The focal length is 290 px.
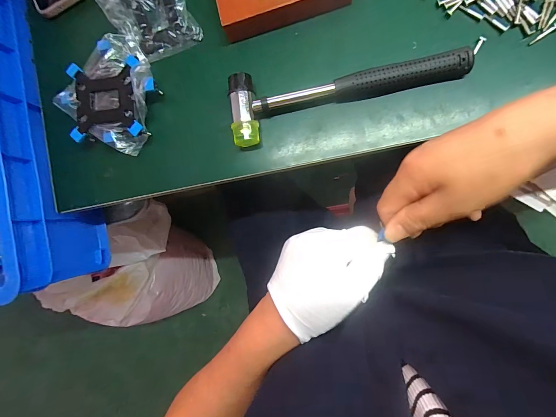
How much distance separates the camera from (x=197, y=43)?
33.8cm

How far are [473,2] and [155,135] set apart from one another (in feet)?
1.23

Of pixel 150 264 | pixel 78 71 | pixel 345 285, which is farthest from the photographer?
pixel 150 264

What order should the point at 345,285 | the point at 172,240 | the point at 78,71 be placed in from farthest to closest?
the point at 172,240 → the point at 78,71 → the point at 345,285

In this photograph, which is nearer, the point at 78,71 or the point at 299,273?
the point at 299,273

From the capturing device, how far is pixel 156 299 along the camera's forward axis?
84.2 cm

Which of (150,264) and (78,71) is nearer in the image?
(78,71)

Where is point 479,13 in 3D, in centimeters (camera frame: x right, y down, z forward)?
(20.0, -19.4, 28.5)

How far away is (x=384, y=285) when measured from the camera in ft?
0.78

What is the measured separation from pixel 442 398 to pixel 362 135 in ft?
0.78

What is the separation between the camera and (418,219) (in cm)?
22.9

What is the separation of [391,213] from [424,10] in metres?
0.22

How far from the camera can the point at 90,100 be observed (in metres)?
0.33

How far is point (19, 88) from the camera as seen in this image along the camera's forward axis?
35.4 centimetres

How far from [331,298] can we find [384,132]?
18.1 cm

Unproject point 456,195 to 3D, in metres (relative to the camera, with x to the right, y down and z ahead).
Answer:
(0.125, -0.009, 0.203)

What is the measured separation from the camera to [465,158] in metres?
0.20

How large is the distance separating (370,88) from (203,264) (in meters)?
0.91

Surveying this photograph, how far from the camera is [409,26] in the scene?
29.9 cm

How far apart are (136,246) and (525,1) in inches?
31.59

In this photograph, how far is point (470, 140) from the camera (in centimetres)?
19.7

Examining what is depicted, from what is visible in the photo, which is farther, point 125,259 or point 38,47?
point 125,259

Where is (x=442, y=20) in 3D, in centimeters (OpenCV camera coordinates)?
(16.7, -19.1, 29.2)
